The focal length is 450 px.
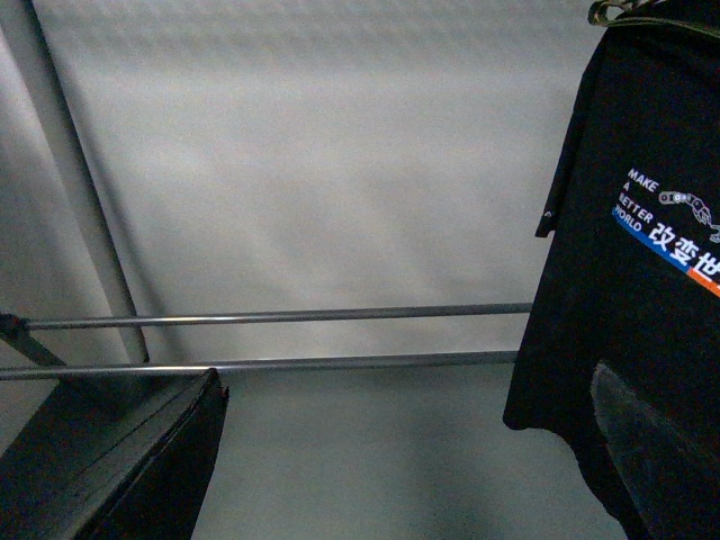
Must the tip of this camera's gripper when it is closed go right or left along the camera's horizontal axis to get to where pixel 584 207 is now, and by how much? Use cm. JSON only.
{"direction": "right", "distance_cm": 31.8}

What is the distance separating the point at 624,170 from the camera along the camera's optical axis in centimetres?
59.0

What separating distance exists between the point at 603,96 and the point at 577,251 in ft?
0.730

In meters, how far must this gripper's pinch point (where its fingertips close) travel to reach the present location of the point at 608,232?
0.641

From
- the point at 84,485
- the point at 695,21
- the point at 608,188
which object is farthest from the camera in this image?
the point at 608,188

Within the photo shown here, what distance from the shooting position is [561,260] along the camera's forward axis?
0.700 metres

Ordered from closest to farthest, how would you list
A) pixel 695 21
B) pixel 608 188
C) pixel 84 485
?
pixel 84 485 < pixel 695 21 < pixel 608 188

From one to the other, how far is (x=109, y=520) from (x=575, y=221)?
709mm

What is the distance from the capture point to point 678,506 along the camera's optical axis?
0.076 m

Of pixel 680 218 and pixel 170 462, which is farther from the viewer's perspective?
pixel 680 218

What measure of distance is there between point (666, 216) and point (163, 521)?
2.058 feet

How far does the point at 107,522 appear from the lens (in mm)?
62

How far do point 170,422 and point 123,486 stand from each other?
0.014 metres

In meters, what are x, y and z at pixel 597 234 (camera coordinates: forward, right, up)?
(0.650, 0.347, 0.060)

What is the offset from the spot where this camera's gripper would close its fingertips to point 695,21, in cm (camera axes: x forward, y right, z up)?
(34.6, 32.8, 27.7)

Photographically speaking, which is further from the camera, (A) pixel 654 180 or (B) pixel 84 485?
(A) pixel 654 180

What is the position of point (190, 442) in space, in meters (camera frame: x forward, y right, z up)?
(0.082, -0.031, -0.031)

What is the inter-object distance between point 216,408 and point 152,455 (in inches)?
0.91

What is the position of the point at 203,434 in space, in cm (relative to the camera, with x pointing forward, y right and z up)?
(8.8, -3.1, -3.1)

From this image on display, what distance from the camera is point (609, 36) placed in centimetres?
54.4

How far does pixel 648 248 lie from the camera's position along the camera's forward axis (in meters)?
0.573

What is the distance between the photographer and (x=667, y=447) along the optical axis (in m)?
0.077

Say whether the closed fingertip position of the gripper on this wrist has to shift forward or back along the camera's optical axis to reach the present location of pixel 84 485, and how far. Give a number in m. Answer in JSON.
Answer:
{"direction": "back", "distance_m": 0.034}

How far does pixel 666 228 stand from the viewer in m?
0.542

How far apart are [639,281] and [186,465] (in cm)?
65.5

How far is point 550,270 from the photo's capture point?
720 mm

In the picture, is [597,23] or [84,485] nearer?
[84,485]
